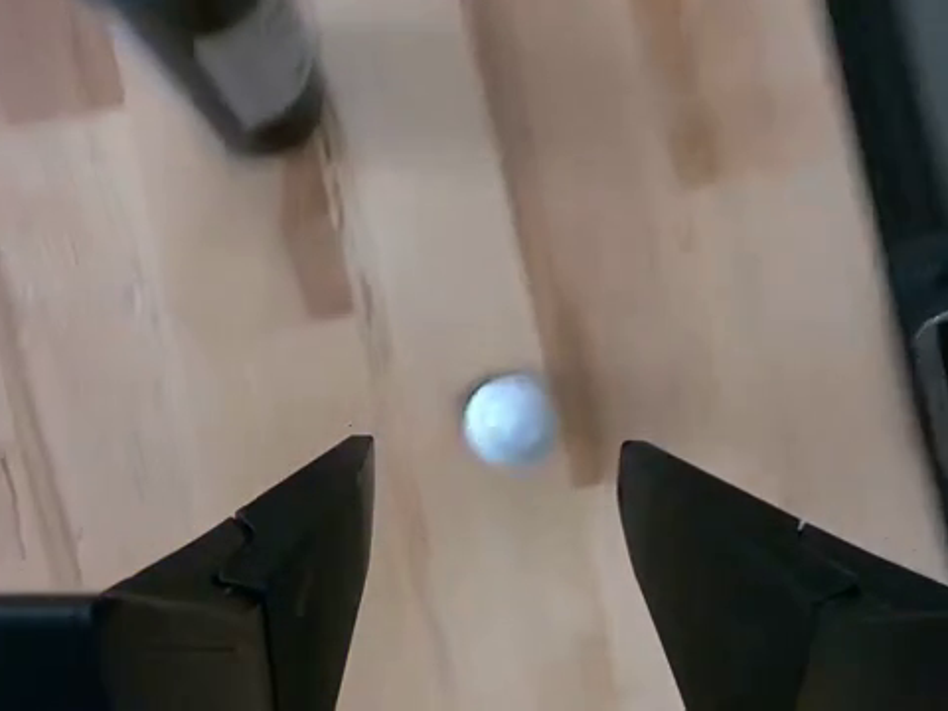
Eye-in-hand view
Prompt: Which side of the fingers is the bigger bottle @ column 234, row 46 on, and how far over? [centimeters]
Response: Looks like 4.7 cm left.

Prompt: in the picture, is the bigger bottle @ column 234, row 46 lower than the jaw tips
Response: No.

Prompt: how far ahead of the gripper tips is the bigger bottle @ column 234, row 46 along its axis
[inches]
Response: 0.9 in more.

